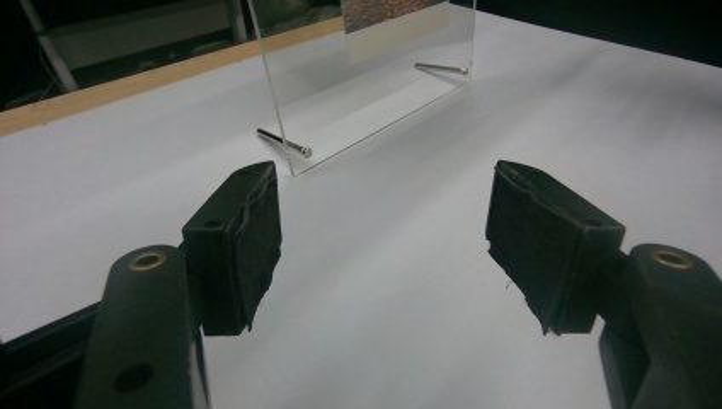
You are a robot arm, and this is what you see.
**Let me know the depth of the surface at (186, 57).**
Approx. 2.063 metres.

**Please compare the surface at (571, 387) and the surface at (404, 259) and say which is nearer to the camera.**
The surface at (571, 387).

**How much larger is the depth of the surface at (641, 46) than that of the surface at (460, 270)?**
Approx. 0.343 metres.

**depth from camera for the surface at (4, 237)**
Approx. 0.226 metres.

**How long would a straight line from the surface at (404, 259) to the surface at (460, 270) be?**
Approx. 0.033 metres.

